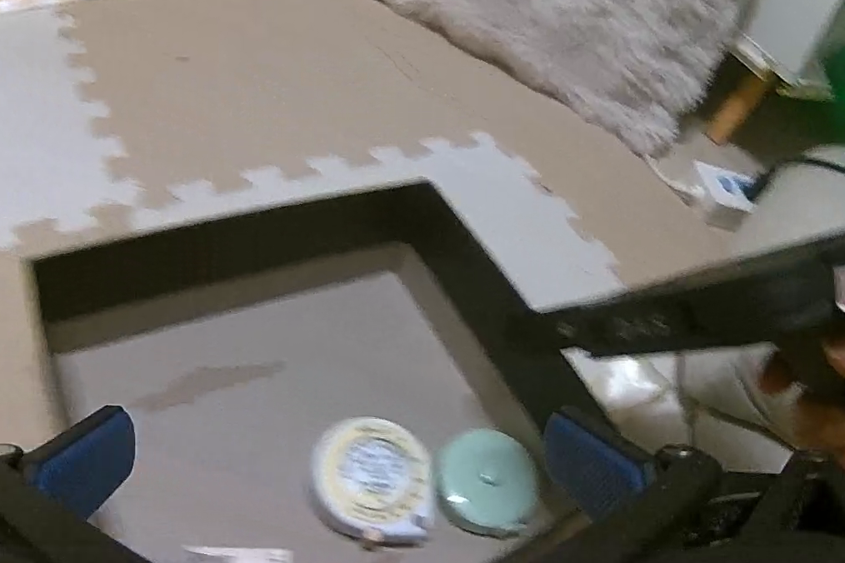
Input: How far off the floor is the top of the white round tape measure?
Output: 0.023 meters
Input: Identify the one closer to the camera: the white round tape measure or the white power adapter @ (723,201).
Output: The white round tape measure
